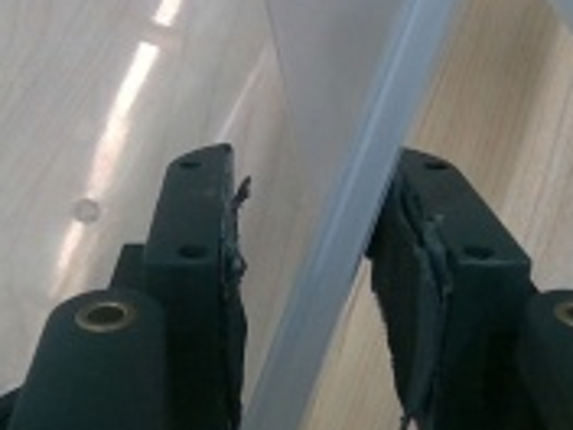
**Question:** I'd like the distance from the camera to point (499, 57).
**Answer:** 18.4 cm

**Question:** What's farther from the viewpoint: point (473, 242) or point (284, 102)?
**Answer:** point (284, 102)

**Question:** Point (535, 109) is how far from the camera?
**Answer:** 17.8 cm

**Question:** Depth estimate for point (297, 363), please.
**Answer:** 8.4 cm

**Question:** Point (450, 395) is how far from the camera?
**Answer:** 7.9 cm

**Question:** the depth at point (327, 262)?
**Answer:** 8.5 cm

